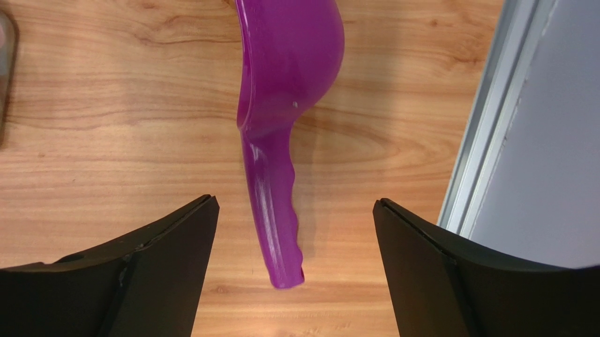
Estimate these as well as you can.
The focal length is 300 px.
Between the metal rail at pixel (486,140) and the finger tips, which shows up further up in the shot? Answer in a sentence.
The metal rail at pixel (486,140) is further up in the shot.
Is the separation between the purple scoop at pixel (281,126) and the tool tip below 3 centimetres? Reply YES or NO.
NO
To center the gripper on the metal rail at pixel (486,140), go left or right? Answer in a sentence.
I'd say right.
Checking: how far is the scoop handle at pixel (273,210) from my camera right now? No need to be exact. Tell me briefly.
17 centimetres, roughly.
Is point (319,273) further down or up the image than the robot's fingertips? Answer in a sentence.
In the image, point (319,273) appears further down.
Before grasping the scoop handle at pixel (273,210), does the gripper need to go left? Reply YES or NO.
YES
